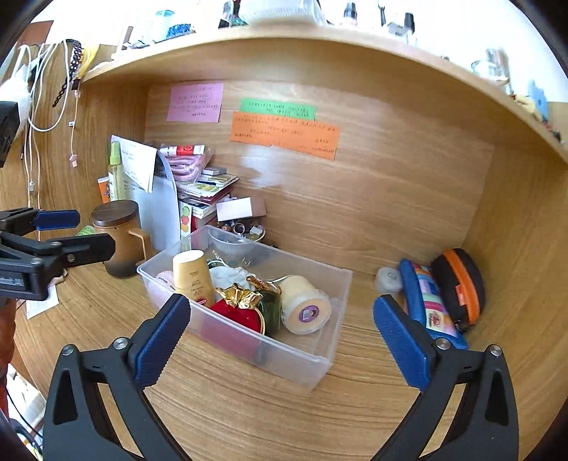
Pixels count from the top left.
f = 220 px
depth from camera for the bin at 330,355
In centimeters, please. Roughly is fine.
around 18 cm

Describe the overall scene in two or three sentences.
A clear plastic container filled with assorted items sits on a curved wooden desk, with books, a mug and other belongings behind it. Coloured paper strips are stuck to the back panel below a shelf holding more objects. Black gripper parts with blue pads reach in from the edges of the view.

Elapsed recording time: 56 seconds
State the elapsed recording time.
56 seconds

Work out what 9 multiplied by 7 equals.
9 multiplied by 7 equals 63.

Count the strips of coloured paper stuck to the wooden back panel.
There are three strips of coloured paper on the panel.

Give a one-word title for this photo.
Workspace

